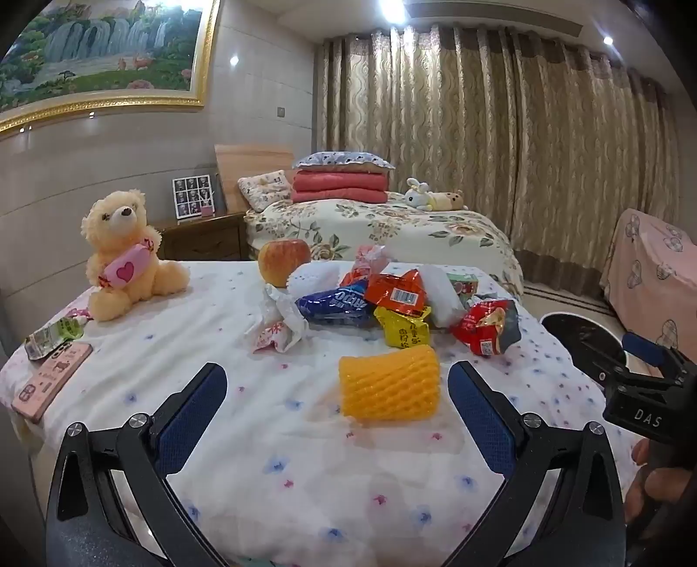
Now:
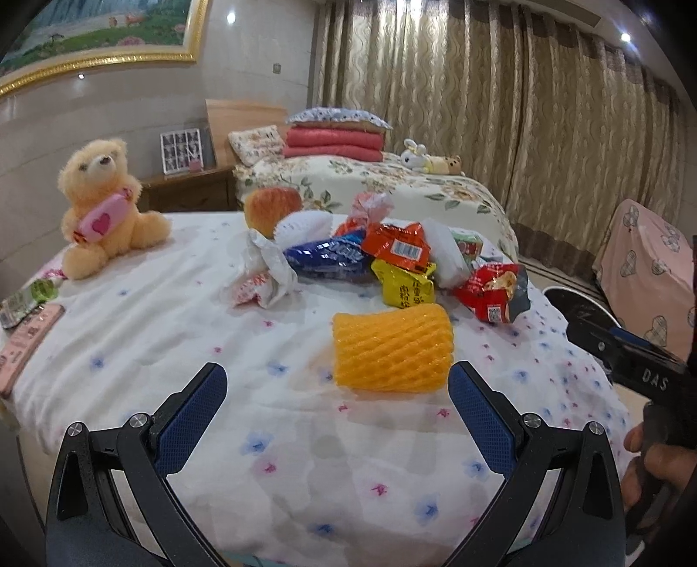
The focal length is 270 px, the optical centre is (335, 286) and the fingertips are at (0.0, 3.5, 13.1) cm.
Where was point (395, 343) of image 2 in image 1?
[390, 380]
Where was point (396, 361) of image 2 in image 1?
[391, 394]
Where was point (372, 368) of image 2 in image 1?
[371, 400]
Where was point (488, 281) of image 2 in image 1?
[481, 317]
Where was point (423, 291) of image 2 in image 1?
[420, 333]
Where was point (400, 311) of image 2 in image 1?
[396, 352]
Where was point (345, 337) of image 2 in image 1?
[349, 375]
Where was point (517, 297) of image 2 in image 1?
[507, 330]
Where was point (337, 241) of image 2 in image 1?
[343, 291]
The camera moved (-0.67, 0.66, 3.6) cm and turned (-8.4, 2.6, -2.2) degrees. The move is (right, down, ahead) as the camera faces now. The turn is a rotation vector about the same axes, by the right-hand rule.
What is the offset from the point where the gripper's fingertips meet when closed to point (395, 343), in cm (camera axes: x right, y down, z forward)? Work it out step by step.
Match in image 1: (390, 380)
Lens distortion: small
Without the rotation = (390, 380) rotated by (8.4, -2.6, 2.2) degrees = (373, 339)
Disparity in x = 373 − 395 = -22 px
Pixels from centre = 373 − 335 = 38 px
Depth = (focal length × move right − pixels from centre × move ahead) ÷ disparity = (270 × (-0.67) − 38 × 3.6) ÷ (-22) = (-180.9 − 136.8) ÷ (-22) = -317.7 ÷ (-22) = 14.4 cm
Right of the camera ≈ 3.4 cm
Down from the camera ≈ 3.2 cm
Offset = (right, down, depth) − fingertips = (3.4, 3.2, 14.4) − (0.0, 3.5, 13.1) = (3.4, -0.3, 1.3) cm
Would the fingertips close on that exact spot? maybe
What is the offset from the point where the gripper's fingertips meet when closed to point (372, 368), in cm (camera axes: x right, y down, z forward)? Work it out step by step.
Match in image 1: (371, 400)
Lens distortion: too large to triangulate
Depth ≈ 15.0 cm
Right of the camera ≈ 2.1 cm
Down from the camera ≈ 4.7 cm
Offset = (right, down, depth) − fingertips = (2.1, 4.7, 15.0) − (0.0, 3.5, 13.1) = (2.1, 1.2, 1.9) cm
Would the fingertips close on that exact spot? no
